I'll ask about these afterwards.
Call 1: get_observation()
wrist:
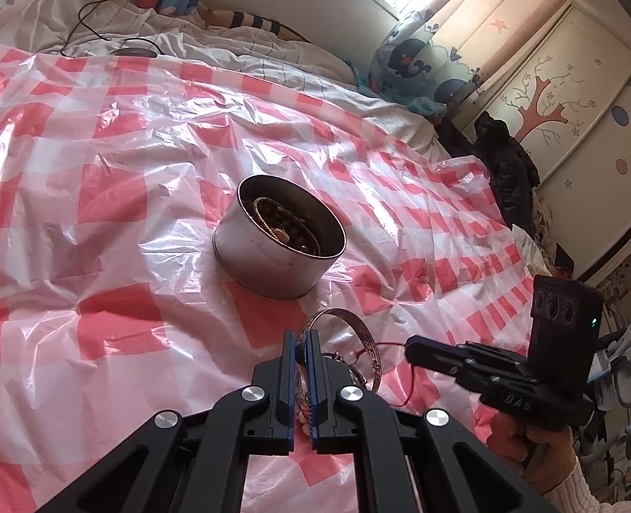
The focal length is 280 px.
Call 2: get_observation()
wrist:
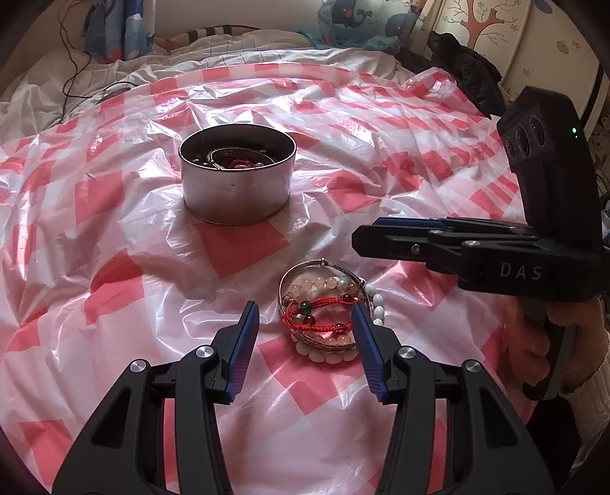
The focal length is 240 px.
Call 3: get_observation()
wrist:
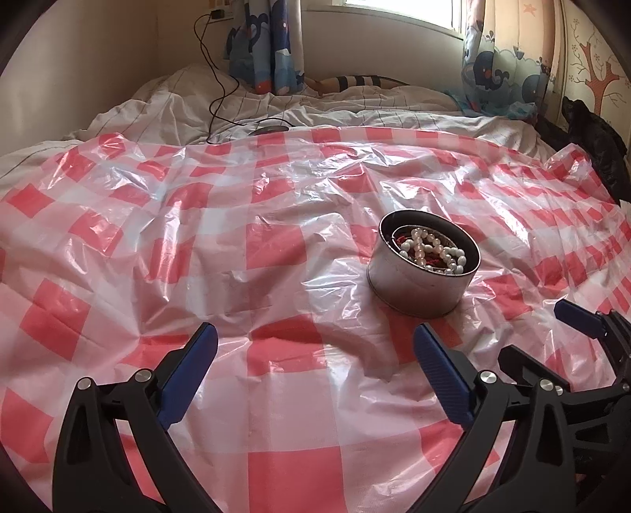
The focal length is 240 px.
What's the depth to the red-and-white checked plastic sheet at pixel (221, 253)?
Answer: The depth is 21.8cm.
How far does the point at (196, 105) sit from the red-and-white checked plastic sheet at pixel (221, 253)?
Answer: Looks like 56.7cm.
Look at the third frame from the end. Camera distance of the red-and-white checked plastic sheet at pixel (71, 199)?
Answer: 13.8cm, roughly.
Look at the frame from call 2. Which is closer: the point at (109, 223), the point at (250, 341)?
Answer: The point at (250, 341), it seems.
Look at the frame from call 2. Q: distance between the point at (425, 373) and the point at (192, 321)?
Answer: Estimated: 12.4cm.
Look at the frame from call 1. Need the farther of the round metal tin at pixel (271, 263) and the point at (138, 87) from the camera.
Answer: The point at (138, 87) is deeper.
